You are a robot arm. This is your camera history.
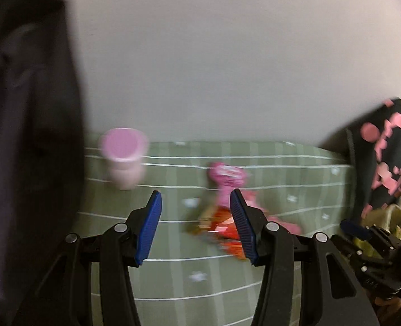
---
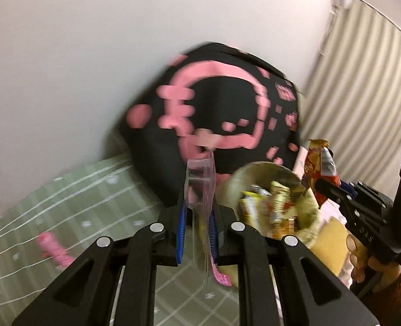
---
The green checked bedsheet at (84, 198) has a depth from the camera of 26 cm.
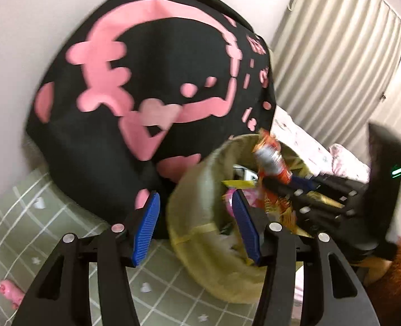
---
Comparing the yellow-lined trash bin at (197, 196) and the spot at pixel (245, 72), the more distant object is the spot at pixel (245, 72).
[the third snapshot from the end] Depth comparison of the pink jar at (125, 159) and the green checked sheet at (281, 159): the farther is the green checked sheet.
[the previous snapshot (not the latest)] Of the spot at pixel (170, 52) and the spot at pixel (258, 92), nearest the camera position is the spot at pixel (170, 52).
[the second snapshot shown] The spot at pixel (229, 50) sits 33 cm from the camera.
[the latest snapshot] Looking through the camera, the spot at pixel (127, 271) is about 20 cm away.
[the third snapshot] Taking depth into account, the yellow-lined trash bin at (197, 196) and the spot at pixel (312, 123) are 200 cm apart.
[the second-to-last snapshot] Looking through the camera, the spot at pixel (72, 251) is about 22 cm away.
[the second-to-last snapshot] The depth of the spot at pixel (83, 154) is 27 cm.
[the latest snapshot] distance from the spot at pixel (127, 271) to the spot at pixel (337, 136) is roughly 222 cm
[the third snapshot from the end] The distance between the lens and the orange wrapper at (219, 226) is 20 cm.
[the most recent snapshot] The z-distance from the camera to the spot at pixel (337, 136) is 153 cm.
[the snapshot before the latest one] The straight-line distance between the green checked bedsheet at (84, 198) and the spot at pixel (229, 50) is 43 cm.
